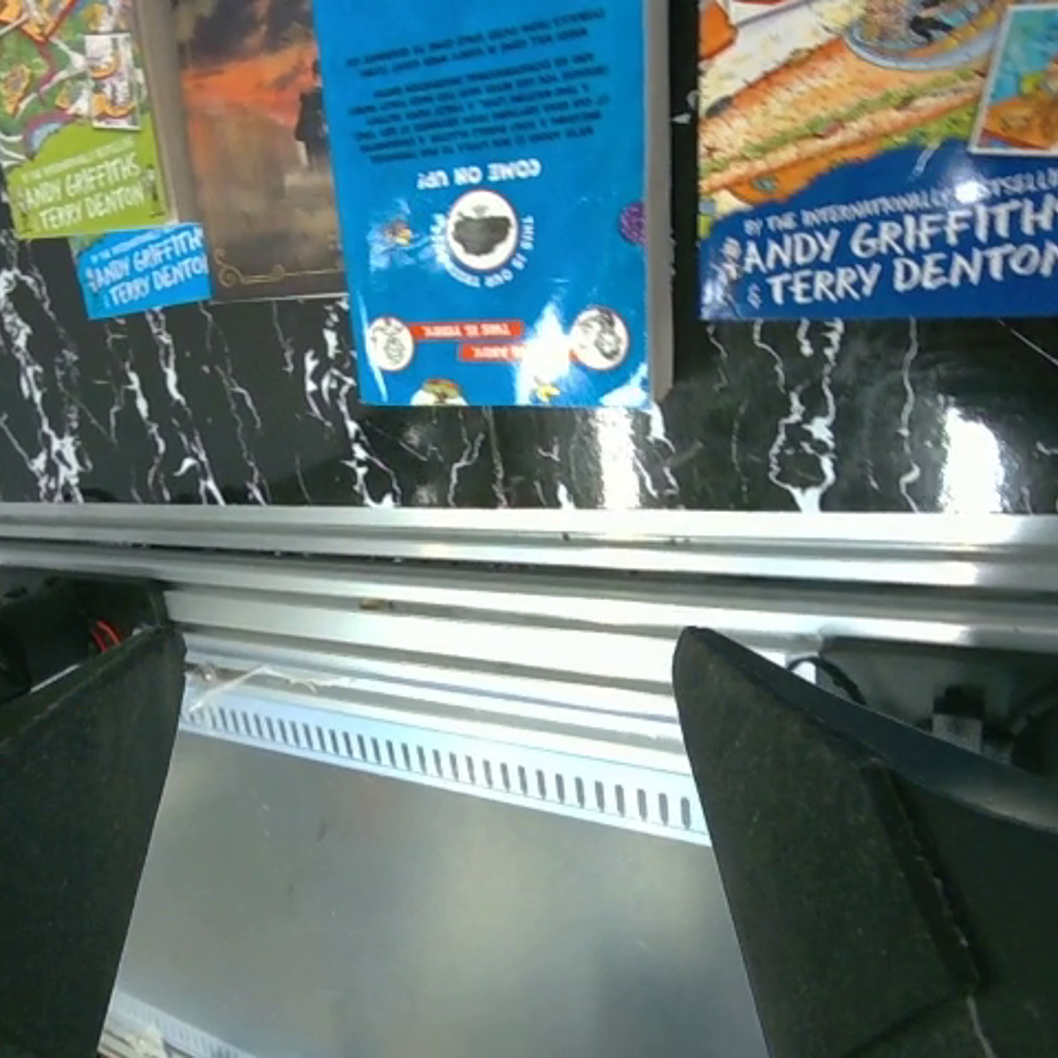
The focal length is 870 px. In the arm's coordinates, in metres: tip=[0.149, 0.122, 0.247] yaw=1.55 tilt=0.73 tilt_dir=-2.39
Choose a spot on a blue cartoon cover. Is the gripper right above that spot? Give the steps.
Blue cartoon cover: at (483, 120)
Going straight down, the gripper lands at: (755, 396)
Offset right in the image: about -0.097 m
Offset up in the image: about 0.101 m
Image right, in the arm's axes = (cos(yaw), sin(yaw)) = (cos(1.55), sin(1.55)) = (0.021, 1.000)
Image up, in the arm's axes = (-sin(yaw), cos(yaw)) = (-1.000, 0.021)
Move = offset right * image right + offset up * image up = -0.097 * (0.021, 1.000) + 0.101 * (-1.000, 0.021) = (-0.103, -0.095) m
Goal = tip + move = (0.149, 0.122) + (-0.103, -0.095) = (0.046, 0.027) m
Length of the move = sqrt((-0.103)^2 + (-0.095)^2) = 0.140 m
Lined up (within 0.02 m)? 0.140 >= 0.02, so no
